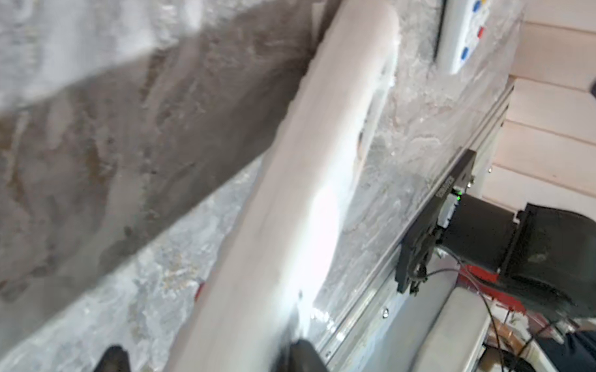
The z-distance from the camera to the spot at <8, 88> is 76mm.
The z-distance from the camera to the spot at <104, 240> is 115mm.
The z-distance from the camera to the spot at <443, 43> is 308mm.
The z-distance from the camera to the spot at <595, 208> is 779mm.
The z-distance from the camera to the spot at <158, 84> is 111mm.
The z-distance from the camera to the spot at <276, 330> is 97mm.
